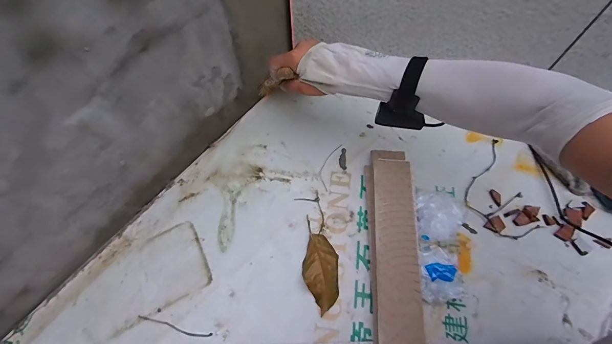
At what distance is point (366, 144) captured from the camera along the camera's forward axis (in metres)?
0.599

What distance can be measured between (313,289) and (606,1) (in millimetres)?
598

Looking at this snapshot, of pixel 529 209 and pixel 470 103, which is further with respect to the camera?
pixel 529 209

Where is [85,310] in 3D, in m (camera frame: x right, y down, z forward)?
(-0.339, 0.213, 0.480)

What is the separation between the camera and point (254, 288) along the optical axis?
48.1 centimetres

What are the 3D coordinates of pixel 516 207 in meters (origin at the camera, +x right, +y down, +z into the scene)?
(0.353, 0.060, 0.525)

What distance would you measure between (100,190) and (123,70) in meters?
0.185

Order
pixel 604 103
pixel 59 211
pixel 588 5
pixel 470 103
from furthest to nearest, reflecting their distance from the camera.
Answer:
pixel 588 5, pixel 59 211, pixel 470 103, pixel 604 103

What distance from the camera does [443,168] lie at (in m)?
0.574

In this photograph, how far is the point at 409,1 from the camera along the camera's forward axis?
0.509 m

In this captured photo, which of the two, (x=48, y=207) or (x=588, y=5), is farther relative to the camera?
(x=588, y=5)

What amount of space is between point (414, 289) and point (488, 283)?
0.423 ft

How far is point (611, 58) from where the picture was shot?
529 mm

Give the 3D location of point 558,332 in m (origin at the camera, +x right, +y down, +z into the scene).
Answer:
(0.360, 0.228, 0.446)

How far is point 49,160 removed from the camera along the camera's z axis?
36.7 cm

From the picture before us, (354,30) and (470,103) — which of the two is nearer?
(470,103)

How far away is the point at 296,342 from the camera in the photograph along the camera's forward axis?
0.441 metres

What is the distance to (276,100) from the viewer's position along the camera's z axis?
25.24 inches

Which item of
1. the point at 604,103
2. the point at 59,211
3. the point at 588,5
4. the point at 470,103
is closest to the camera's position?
the point at 604,103

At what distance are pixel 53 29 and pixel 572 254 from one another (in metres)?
0.738

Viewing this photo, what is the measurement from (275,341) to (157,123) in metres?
0.359

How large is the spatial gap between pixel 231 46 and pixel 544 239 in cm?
58.8

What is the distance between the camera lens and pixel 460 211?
515 mm
